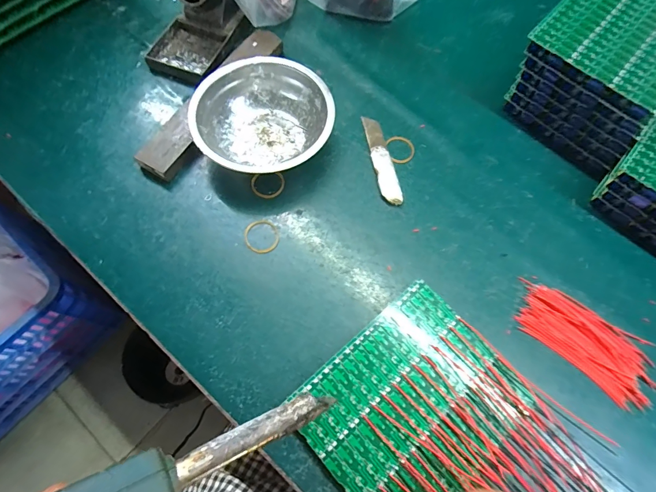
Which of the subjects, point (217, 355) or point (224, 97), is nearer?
point (217, 355)

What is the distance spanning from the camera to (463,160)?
1.219ft

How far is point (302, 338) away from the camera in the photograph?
30.1cm

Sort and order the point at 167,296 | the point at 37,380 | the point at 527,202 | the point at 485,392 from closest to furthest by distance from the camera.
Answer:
the point at 485,392 < the point at 167,296 < the point at 527,202 < the point at 37,380

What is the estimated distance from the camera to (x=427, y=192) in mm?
355

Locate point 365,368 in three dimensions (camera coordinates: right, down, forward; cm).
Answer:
(2.9, 9.3, 28.0)

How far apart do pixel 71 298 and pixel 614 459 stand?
34.57 inches

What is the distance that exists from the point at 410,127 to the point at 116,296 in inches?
12.54

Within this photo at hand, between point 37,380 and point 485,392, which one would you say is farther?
point 37,380

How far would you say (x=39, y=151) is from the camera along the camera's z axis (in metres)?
0.350

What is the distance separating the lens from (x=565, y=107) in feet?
1.151

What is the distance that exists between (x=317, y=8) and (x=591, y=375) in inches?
18.53

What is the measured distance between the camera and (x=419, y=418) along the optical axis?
10.61 inches

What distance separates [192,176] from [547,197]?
0.344 metres

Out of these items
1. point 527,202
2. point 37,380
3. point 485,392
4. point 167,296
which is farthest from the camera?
point 37,380

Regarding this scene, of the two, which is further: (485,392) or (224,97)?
(224,97)

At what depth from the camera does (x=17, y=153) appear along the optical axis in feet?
1.135

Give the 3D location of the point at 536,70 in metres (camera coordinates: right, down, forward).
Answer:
(0.195, -0.165, 0.345)

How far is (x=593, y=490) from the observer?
10.47 inches

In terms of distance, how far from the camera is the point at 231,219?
335mm

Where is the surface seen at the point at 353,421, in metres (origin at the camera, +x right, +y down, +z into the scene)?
(0.019, 0.127, 0.267)

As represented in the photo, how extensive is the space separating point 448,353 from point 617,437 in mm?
143

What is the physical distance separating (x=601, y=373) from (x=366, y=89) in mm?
339
